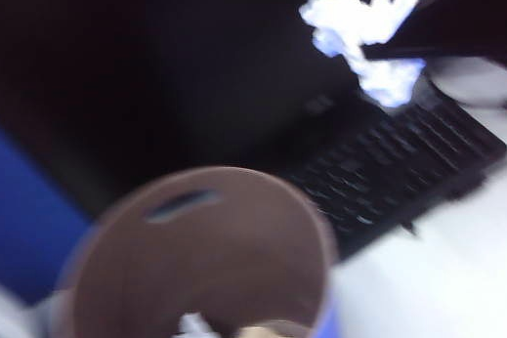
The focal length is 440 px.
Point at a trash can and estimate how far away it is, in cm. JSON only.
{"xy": [227, 244], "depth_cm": 43.3}
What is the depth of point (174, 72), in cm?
42.8
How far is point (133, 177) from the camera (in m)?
0.492
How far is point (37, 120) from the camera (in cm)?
40.2
